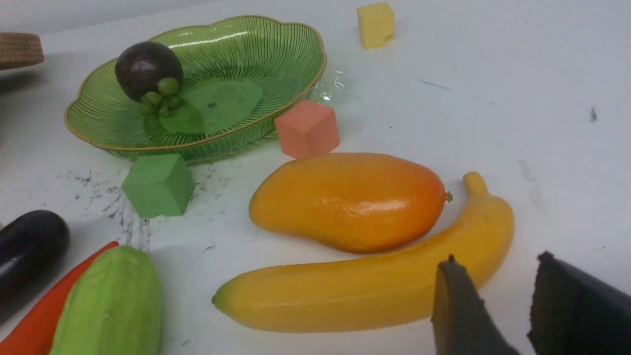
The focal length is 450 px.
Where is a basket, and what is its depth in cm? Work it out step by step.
Pixel: (20, 45)
Endpoints: (22, 33), (22, 67)
Apparent size = 67 - 33 = 34 px
Actual size: about 4.0 cm
Distance from the camera = focal length * actual size / apparent size = 450 * 4.0 / 34 = 52.9 cm
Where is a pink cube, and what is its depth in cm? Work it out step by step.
Pixel: (305, 124)
Endpoints: (278, 134), (336, 122)
Apparent size = sqrt((336 - 278)^2 + (134 - 122)^2) = 59 px
Actual size: about 4.9 cm
Distance from the camera = focal length * actual size / apparent size = 450 * 4.9 / 59 = 37.4 cm
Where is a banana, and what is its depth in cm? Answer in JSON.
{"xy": [368, 292], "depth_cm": 22.6}
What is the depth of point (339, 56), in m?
0.505
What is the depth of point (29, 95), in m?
0.563
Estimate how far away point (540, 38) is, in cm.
45.7
